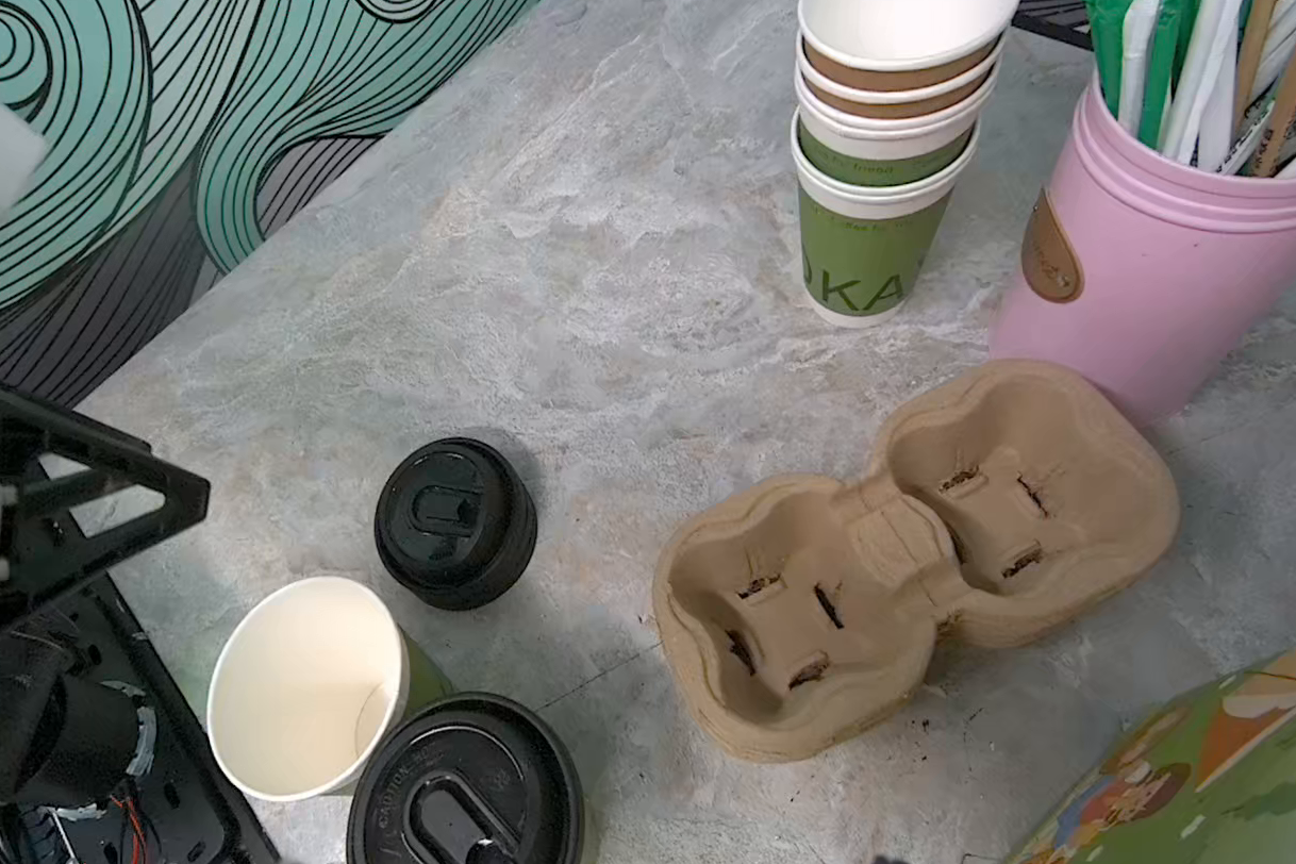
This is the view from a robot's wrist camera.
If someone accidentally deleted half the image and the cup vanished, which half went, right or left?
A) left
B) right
A) left
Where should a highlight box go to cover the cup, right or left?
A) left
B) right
A) left
